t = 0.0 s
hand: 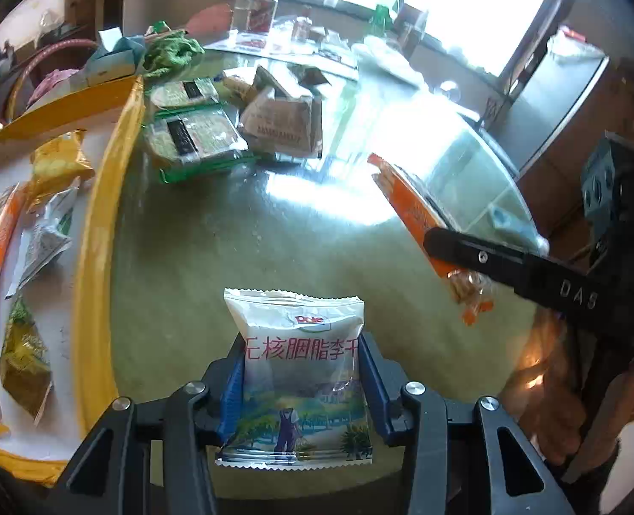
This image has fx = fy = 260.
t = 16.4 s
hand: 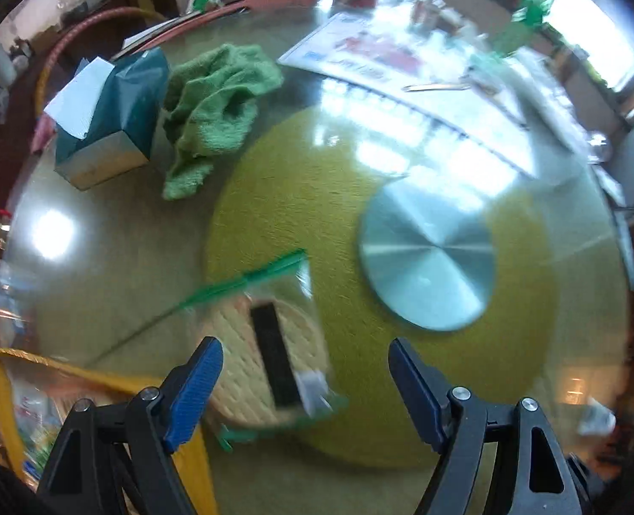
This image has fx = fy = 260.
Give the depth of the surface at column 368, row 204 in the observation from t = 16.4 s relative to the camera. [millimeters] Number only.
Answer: 185
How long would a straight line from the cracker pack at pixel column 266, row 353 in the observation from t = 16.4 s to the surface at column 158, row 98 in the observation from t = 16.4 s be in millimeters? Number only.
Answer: 226
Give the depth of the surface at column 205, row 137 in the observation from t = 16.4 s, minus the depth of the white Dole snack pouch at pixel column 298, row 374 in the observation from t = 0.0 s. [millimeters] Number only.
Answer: 60
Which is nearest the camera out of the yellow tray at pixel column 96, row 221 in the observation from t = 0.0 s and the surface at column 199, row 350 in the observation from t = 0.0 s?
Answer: yellow tray at pixel column 96, row 221 in the observation from t = 0.0 s
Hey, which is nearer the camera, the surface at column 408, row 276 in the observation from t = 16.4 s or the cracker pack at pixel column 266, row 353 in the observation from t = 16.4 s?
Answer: cracker pack at pixel column 266, row 353 in the observation from t = 16.4 s
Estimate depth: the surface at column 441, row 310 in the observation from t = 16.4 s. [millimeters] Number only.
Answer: 169
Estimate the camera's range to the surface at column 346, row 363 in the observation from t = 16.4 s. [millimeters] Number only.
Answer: 156
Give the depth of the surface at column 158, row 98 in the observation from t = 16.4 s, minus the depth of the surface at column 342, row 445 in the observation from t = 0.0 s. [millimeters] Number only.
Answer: 87
